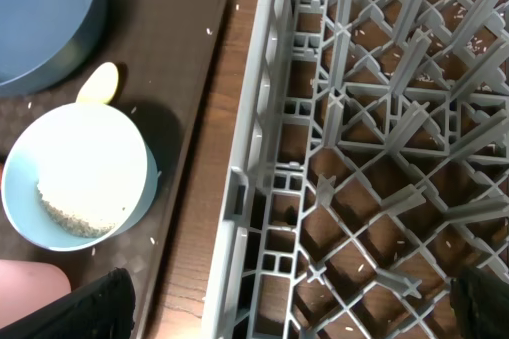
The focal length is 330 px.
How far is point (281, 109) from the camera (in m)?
0.281
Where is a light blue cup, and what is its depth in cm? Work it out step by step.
Location: (84, 133)
Opposite edges: (6, 211), (144, 142)
Size in pixels = √((144 − 6)² + (211 − 142)²) = 154 px
Real size ≈ 12.0 cm
Distance = focal length × real size ÷ size in pixels = 330 × 12.0 ÷ 154 = 25.7 cm
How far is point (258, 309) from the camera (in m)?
0.263
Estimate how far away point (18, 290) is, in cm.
22.3
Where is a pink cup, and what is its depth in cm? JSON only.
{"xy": [15, 287], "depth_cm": 22.1}
